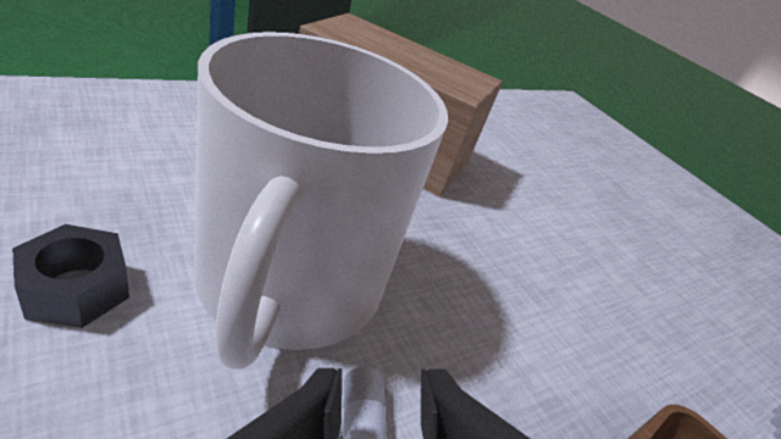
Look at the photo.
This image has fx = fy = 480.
(1) how far is the nut in front of gripper along the direction its pointing
Reply in plain English.
Solution: The axial distance from the jaws to the nut is 0.04 m.
(2) on the wrist cam picture how far up or down is the mug from where the fingers aim
Reply in plain English.
Solution: The gripper's vertical error to the mug, expressed in its own frame, is 0.06 m up.
(3) Determine whether the nut is positioned to the right of the gripper in the frame. True or false?
Solution: false
